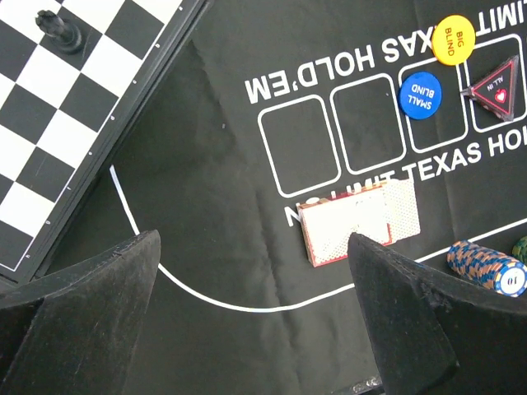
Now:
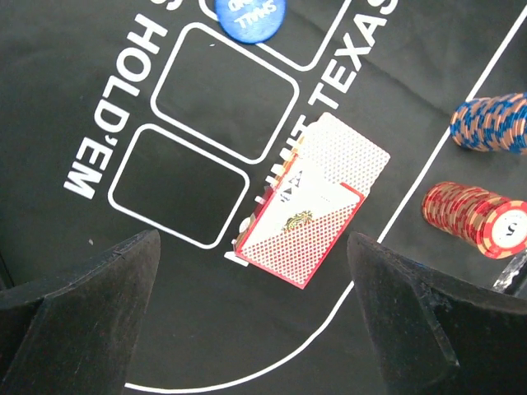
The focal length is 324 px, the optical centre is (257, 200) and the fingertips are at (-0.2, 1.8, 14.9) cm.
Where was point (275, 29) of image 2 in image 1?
[420, 118]
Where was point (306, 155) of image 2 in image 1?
[383, 192]
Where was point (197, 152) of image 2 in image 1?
[329, 138]
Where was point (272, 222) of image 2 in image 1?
[327, 213]
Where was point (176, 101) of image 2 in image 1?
[344, 102]
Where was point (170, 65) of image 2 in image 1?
[359, 83]
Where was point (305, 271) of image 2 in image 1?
[327, 256]
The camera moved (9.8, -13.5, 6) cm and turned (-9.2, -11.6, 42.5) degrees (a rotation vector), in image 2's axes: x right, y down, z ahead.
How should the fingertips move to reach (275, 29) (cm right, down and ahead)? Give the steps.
Same point in image 1: (420, 118)
Lens distortion: small
Corrected for the turn = (420, 118) rotated by (9.2, 11.6, -42.5) degrees = (380, -84)
Shift in y = -84 - 29 = -113 px
Pixels from centre = -84 - 200 = -284 px
Depth = (focal length · move down - pixels from centre · move ahead) / shift = (324 · (-13.5) - (-284) · 6) / (-113) = (-4374 - (-1704)) / (-113) = -2670 / (-113) = 23.6 cm
Right of the camera = (x - centre x) · depth / focal length = (275 - 257) · 23.6 / 324 = 1.3 cm
Down from the camera = (y - centre y) · depth / focal length = (29 - 200) · 23.6 / 324 = -12.5 cm
Offset = (right, down, depth) - fingertips = (1.3, -12.5, 23.6) - (-0.2, 1.8, 14.9) = (1.5, -14.3, 8.7) cm
Between the fingers? no
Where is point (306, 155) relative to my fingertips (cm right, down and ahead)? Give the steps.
Same point in image 1: (383, 192)
Lens distortion: small
Corrected for the turn = (383, 192) rotated by (9.2, 11.6, -42.5) degrees = (401, 19)
Shift in y = 19 - 155 = -136 px
Pixels from centre = 19 - 200 = -181 px
Depth = (focal length · move down - pixels from centre · move ahead) / shift = (324 · (-13.5) - (-181) · 6) / (-136) = (-4374 - (-1086)) / (-136) = -3288 / (-136) = 24.2 cm
Right of the camera = (x - centre x) · depth / focal length = (306 - 257) · 24.2 / 324 = 3.7 cm
Down from the camera = (y - centre y) · depth / focal length = (155 - 200) · 24.2 / 324 = -3.4 cm
Offset = (right, down, depth) - fingertips = (3.7, -3.4, 24.2) - (-0.2, 1.8, 14.9) = (3.9, -5.2, 9.3) cm
Between the fingers? no
